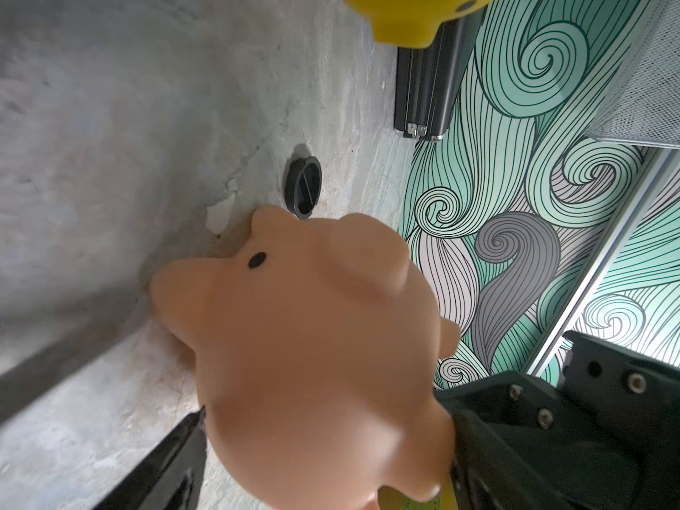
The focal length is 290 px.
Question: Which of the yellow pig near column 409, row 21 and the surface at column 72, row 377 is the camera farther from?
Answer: The yellow pig near column 409, row 21 is deeper.

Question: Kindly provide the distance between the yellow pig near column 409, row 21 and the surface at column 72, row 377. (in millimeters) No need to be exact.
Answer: I'd say 173 mm.

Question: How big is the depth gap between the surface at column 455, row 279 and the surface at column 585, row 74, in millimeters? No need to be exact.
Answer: About 228 mm.

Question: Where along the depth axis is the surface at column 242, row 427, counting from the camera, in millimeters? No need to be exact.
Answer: The camera is 87 mm from the surface at column 242, row 427.

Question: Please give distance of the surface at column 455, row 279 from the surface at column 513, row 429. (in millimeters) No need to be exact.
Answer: It's about 670 mm.

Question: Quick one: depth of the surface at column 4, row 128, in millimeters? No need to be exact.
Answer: Maybe 58 mm.

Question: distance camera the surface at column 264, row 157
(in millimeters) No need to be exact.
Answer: I'd estimate 144 mm.

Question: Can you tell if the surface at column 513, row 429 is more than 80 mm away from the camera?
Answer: yes

